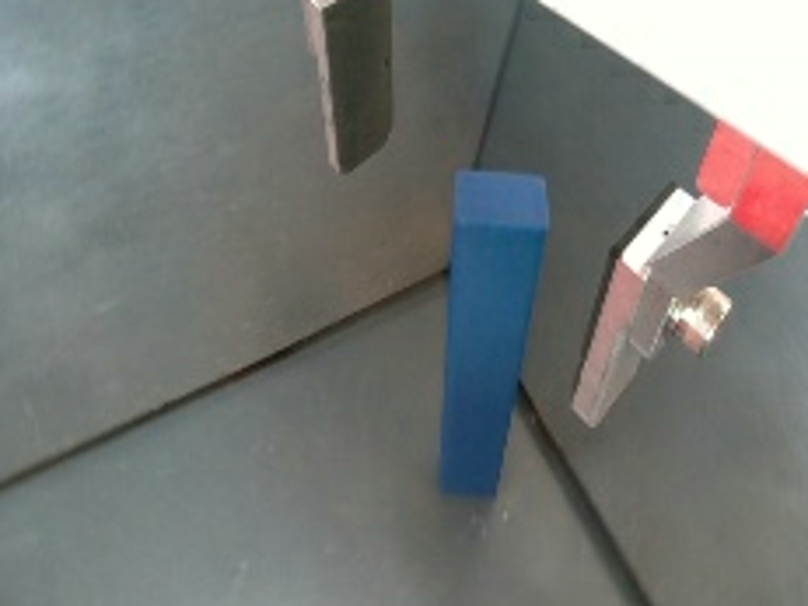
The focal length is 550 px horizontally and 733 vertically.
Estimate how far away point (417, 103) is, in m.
0.351
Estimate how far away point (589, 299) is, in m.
0.308
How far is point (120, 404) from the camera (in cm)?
30.8
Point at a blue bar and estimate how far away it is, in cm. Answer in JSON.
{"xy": [501, 222], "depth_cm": 18.5}
